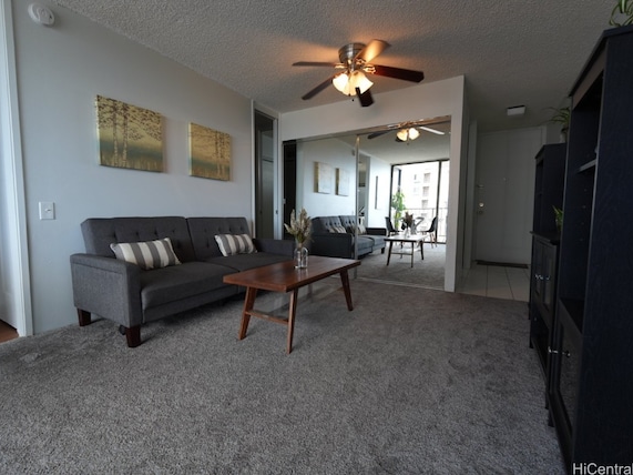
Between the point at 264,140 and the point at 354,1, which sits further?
the point at 264,140

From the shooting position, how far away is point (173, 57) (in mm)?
3042

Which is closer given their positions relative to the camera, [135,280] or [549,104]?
[135,280]

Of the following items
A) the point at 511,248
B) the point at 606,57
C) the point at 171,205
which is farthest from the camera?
the point at 511,248

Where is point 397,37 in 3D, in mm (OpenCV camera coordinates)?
(691, -1712, 2638)

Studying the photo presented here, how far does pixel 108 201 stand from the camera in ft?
8.69

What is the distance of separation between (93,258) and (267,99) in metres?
2.97

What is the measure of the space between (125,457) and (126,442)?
0.09 metres

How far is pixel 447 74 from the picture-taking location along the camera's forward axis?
3.37 metres

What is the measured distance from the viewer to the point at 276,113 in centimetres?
464

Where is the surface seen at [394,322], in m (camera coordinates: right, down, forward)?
(0.65, 0.71, 2.59)

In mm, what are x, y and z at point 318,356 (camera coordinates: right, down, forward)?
(13, 758, 1949)

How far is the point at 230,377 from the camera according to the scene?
1.69 meters

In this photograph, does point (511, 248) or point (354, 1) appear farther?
point (511, 248)

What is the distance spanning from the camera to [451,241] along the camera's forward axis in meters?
3.59

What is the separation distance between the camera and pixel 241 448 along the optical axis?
1184 millimetres

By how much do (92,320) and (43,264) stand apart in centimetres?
57

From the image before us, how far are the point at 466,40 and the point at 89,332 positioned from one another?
3.89 meters

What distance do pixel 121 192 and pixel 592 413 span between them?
328 cm

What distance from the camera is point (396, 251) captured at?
18.1ft

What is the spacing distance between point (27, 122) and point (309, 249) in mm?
3424

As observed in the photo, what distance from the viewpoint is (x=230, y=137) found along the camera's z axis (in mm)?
3828

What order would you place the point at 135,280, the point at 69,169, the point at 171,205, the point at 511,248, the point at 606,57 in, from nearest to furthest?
the point at 606,57 → the point at 135,280 → the point at 69,169 → the point at 171,205 → the point at 511,248
